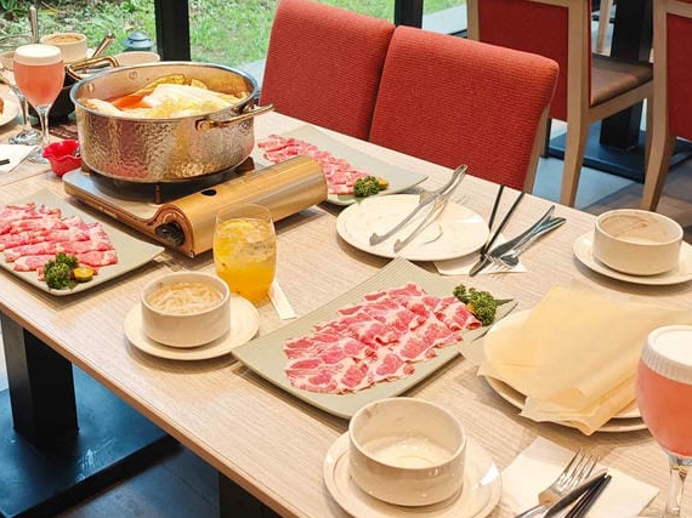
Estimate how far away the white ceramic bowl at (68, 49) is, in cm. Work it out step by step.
Edge pixels: (40, 42), (87, 42)
Real size ≈ 10.6 cm
Apparent size = 87 - 40 = 47 px
Focal length ≈ 970 px
Distance = focal length * real size / apparent size = 970 * 10.6 / 47 = 218.8 cm
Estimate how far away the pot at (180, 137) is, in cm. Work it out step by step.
Edge pixels: (77, 134), (266, 109)
Real size ≈ 28.4 cm
Apparent size = sqrt((266 - 77)^2 + (134 - 109)^2) = 191 px
Distance = focal length * real size / apparent size = 970 * 28.4 / 191 = 144.2 cm
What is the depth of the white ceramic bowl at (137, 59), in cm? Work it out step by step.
Edge pixels: (114, 60), (159, 55)
Real size ≈ 9.3 cm
Apparent size = sqrt((159 - 114)^2 + (60 - 55)^2) = 45 px
Distance = focal length * real size / apparent size = 970 * 9.3 / 45 = 200.5 cm
